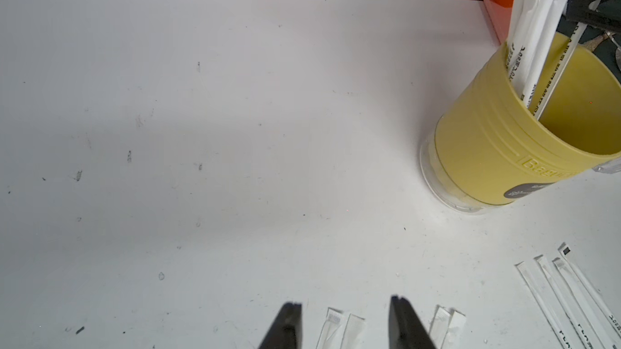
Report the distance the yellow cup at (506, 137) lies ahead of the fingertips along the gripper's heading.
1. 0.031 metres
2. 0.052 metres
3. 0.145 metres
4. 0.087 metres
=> 3
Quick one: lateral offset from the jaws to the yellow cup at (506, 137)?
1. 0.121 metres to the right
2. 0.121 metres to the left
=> 1
